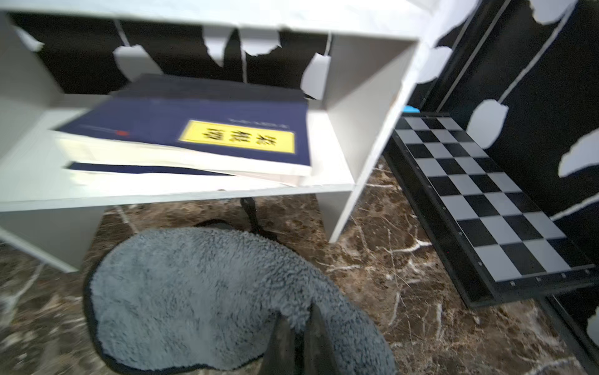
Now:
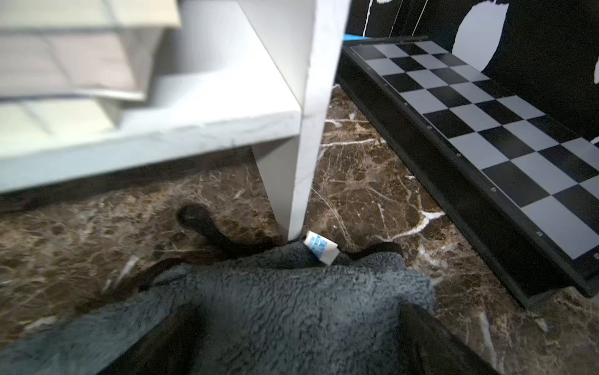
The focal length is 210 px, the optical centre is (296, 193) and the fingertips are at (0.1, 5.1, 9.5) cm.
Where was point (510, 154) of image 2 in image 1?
[481, 214]
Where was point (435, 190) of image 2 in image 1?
[428, 228]
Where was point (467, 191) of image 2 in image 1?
[445, 232]
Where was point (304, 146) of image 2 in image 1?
[354, 194]
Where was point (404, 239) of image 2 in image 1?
[400, 253]
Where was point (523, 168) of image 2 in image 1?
[486, 224]
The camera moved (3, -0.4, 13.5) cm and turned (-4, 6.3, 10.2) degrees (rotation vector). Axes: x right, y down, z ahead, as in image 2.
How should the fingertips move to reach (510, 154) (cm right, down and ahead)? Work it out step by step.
Match in image 1: (481, 214)
Lens distortion: small
Corrected for the turn = (481, 214) rotated by (4, -6.3, -10.2) degrees = (443, 170)
Shift in x = 443 − 510 = -67 px
Pixels from centre = 443 − 296 = 147 px
Depth = (focal length × move right − pixels from centre × move ahead) ÷ shift = (210 × 3 − 147 × 13.5) ÷ (-67) = (630 − 1984.5) ÷ (-67) = -1354.5 ÷ (-67) = 20.2 cm
Right of the camera ≈ 20.7 cm
Down from the camera ≈ -3.5 cm
Offset = (right, down, depth) − fingertips = (20.7, -3.5, 20.2) − (0.1, 5.1, 9.5) = (20.6, -8.6, 10.7) cm
Would the fingertips close on that exact spot? no
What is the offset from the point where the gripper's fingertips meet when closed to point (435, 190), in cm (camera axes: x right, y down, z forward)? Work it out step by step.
Match in image 1: (428, 228)
Lens distortion: small
Corrected for the turn = (428, 228) rotated by (4, -6.3, -10.2) degrees = (400, 191)
Shift in x = 400 − 435 = -35 px
Pixels from centre = 400 − 296 = 104 px
Depth = (focal length × move right − pixels from centre × move ahead) ÷ shift = (210 × 3 − 104 × 13.5) ÷ (-35) = (630 − 1404) ÷ (-35) = -774 ÷ (-35) = 22.1 cm
Right of the camera = (x − centre x) × depth ÷ focal length = (435 − 296) × 22.1 ÷ 210 = 14.6 cm
Down from the camera = (y − centre y) × depth ÷ focal length = (190 − 193) × 22.1 ÷ 210 = -0.3 cm
Offset = (right, down, depth) − fingertips = (14.6, -0.3, 22.1) − (0.1, 5.1, 9.5) = (14.5, -5.4, 12.6) cm
Would the fingertips close on that exact spot? no
